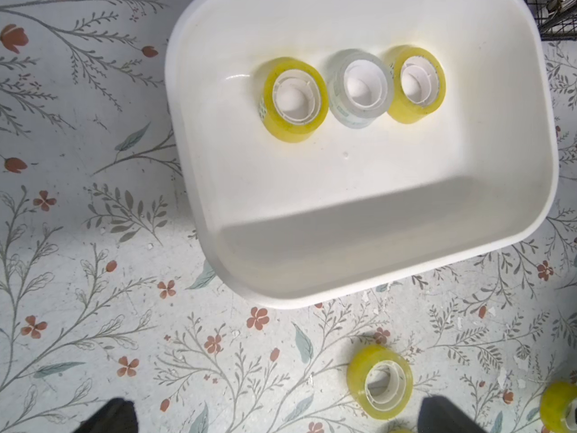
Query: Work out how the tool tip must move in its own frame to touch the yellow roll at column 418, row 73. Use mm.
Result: 116 mm to the right, 92 mm up and 209 mm forward
